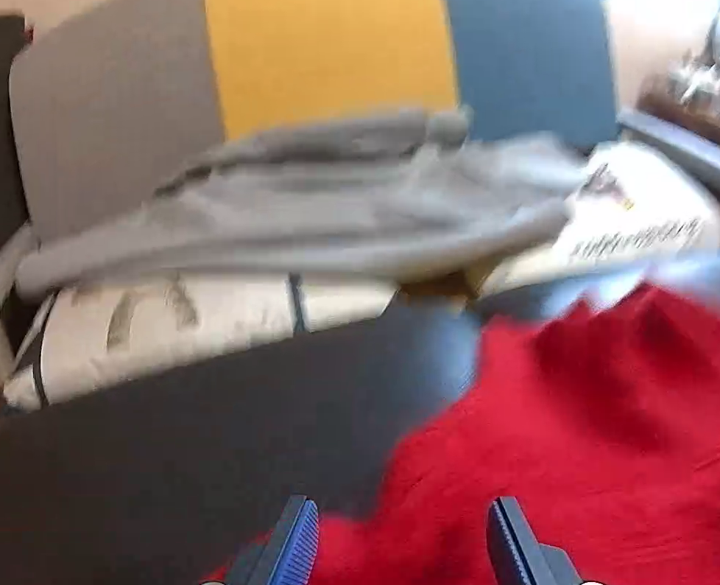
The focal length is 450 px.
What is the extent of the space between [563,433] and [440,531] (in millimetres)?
72

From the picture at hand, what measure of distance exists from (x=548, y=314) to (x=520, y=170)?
401mm

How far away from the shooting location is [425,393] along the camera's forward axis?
218 mm

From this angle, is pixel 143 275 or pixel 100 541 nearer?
pixel 100 541

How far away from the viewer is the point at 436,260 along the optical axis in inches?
19.70

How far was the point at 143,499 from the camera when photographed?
7.18 inches

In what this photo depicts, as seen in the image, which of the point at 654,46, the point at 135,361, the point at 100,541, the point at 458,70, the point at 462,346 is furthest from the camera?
the point at 654,46

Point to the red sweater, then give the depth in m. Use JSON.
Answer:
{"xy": [632, 460], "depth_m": 0.148}

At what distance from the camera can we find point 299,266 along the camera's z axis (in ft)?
1.649

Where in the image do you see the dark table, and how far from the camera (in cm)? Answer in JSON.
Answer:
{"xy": [131, 460], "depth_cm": 20.3}

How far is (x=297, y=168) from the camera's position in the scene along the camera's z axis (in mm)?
610

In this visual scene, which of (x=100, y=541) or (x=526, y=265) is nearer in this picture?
(x=100, y=541)

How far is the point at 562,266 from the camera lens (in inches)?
20.87

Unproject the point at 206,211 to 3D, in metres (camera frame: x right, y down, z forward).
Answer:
(-0.192, -0.106, 0.544)

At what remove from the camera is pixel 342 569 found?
126mm

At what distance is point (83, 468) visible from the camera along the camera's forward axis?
20.1 centimetres

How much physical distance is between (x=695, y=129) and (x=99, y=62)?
1406 mm

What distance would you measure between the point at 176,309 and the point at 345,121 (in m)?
0.339

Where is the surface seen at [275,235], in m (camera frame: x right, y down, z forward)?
(-0.097, -0.068, 0.518)
